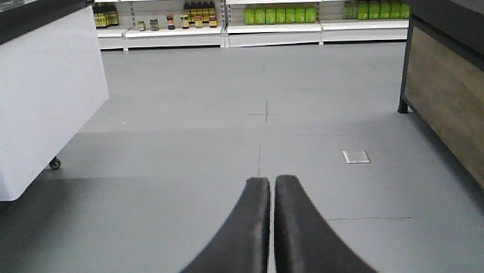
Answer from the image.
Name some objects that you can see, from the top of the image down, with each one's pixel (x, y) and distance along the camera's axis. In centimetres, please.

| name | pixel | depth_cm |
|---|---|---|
| white store shelf | [341, 24] | 389.1 |
| white store shelf | [233, 28] | 389.2 |
| white store shelf | [133, 34] | 385.2 |

